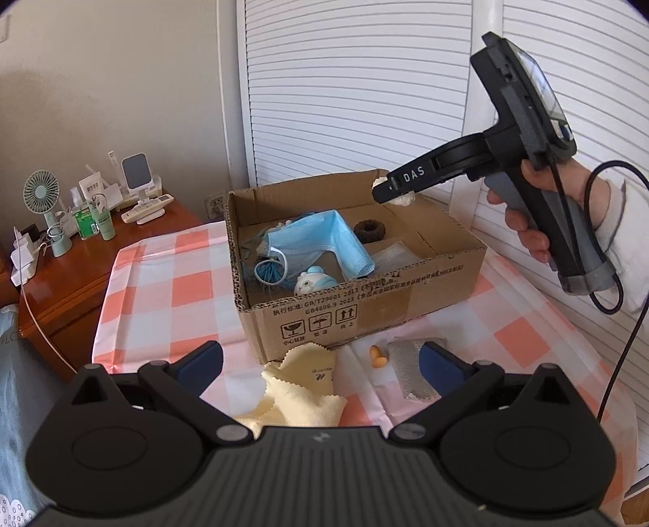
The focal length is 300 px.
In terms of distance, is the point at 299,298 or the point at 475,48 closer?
the point at 299,298

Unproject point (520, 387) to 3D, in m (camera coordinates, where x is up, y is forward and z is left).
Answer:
(-0.037, 0.077, -0.065)

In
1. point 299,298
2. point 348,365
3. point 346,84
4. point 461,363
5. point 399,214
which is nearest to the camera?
point 461,363

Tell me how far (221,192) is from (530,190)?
1.055 m

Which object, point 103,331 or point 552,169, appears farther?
point 103,331

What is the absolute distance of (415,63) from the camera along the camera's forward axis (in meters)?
0.444

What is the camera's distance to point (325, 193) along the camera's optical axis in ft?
1.519

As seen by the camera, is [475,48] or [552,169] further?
[475,48]

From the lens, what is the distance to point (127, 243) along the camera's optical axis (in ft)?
1.828

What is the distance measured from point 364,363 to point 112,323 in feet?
0.995

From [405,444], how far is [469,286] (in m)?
0.296

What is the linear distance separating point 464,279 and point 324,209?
25.8cm

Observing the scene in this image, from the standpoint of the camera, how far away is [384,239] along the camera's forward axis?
0.401m

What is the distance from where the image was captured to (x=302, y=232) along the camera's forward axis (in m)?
0.327

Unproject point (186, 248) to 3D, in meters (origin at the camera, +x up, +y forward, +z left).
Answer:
(0.036, 0.427, 0.203)

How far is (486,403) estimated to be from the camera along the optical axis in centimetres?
7.4

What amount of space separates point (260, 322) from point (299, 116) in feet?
2.248

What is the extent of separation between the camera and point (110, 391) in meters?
0.067

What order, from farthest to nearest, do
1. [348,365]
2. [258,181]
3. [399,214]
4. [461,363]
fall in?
[258,181]
[399,214]
[348,365]
[461,363]

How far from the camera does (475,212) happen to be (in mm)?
475

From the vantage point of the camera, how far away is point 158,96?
70.9cm

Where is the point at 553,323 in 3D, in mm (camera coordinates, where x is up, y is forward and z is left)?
(-63, 289, -289)

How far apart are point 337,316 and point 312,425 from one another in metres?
0.096
